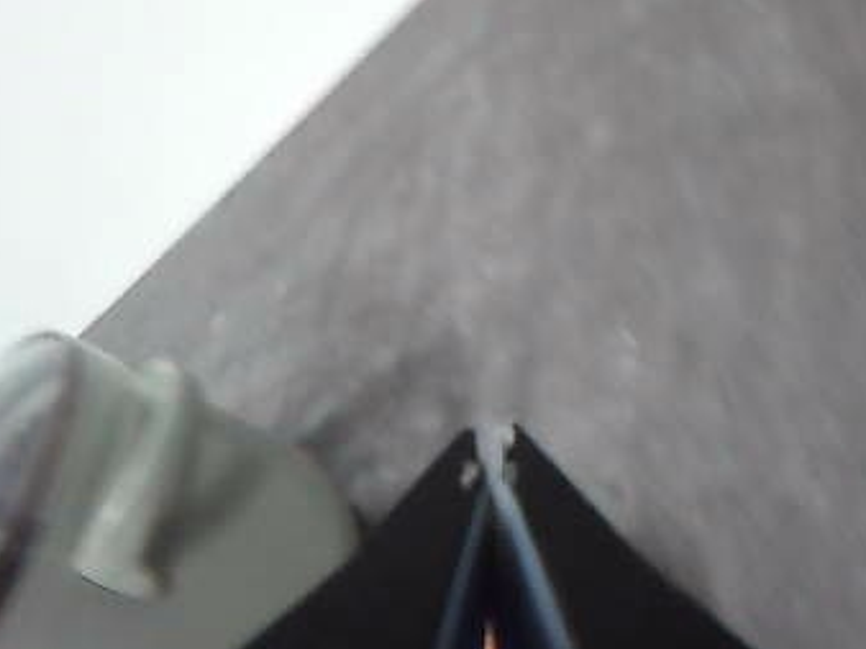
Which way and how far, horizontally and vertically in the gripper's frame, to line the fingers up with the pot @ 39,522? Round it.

Left 13 centimetres; down 12 centimetres.

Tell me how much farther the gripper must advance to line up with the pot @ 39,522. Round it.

16 centimetres.

